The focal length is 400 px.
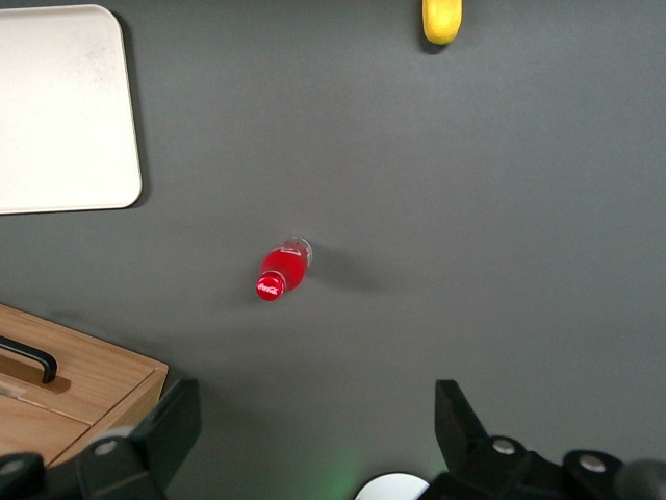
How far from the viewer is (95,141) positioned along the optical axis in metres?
0.574

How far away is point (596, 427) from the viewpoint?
2.100ft

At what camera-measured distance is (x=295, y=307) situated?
61.2 cm

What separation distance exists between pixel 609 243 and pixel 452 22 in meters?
0.389

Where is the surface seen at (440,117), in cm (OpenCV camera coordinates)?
(14.5, -18.7, 56.1)

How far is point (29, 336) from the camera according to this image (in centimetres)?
56.9

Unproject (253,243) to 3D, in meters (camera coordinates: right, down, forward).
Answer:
(-0.125, -0.011, 0.596)

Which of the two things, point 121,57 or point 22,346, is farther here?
point 121,57

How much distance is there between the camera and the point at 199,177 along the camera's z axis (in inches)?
22.87

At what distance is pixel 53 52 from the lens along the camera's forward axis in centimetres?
55.4

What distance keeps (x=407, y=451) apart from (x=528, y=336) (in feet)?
0.878

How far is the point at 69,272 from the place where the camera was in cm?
60.8

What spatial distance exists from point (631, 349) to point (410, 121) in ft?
1.609

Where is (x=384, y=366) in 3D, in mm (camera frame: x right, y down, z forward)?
(73, 180, 626)

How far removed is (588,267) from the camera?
0.596 meters

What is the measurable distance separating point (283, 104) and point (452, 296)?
37.3cm

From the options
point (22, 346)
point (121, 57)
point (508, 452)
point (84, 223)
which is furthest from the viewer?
point (84, 223)

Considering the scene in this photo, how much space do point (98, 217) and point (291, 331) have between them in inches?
13.23

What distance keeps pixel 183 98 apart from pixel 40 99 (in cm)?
20.6

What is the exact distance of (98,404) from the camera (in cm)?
50.1

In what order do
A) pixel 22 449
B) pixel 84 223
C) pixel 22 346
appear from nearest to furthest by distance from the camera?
pixel 22 449, pixel 22 346, pixel 84 223

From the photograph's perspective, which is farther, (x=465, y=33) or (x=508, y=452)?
(x=465, y=33)

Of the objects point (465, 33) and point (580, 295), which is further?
point (580, 295)
